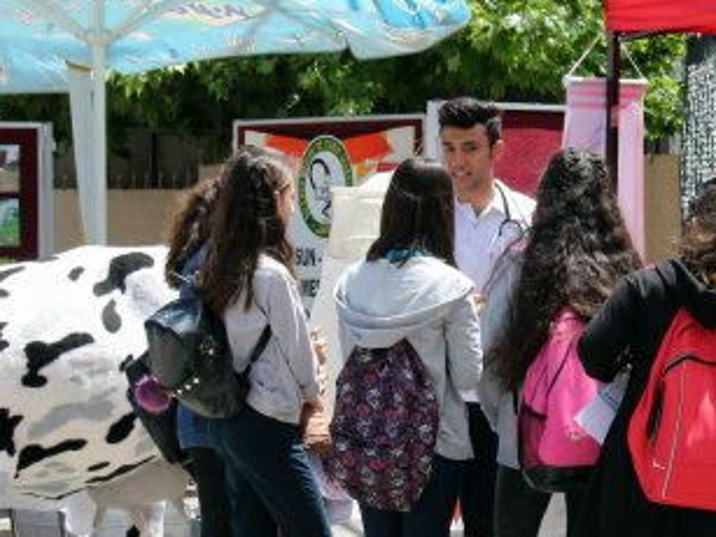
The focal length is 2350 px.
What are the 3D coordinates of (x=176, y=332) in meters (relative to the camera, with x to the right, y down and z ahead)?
(-0.54, 0.19, 7.07)

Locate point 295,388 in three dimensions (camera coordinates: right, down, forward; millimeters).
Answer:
(-190, 364, 7127)

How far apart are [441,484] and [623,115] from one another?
11.9 feet

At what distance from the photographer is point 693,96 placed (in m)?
16.2

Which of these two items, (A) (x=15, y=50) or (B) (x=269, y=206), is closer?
(B) (x=269, y=206)

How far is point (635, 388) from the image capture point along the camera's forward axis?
21.5 feet

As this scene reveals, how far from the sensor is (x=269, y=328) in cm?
717

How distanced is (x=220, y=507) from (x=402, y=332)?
3.43 ft

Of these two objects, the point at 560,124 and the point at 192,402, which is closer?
the point at 192,402

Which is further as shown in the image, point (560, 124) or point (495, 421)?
point (560, 124)

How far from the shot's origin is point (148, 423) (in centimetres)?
796

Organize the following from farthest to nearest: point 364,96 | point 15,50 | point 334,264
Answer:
point 364,96 → point 15,50 → point 334,264

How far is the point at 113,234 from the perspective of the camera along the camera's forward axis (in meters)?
19.6

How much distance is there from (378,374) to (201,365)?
0.55 m

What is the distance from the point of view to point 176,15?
38.7 ft

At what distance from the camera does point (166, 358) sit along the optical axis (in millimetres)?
7052

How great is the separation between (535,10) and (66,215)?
542 centimetres

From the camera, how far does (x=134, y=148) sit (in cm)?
2011

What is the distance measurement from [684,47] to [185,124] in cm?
401

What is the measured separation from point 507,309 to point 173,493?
104 inches

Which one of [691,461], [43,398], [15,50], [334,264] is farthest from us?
[15,50]

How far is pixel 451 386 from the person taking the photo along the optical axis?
23.2ft

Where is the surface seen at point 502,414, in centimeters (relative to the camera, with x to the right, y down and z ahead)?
(43, 43, 691)
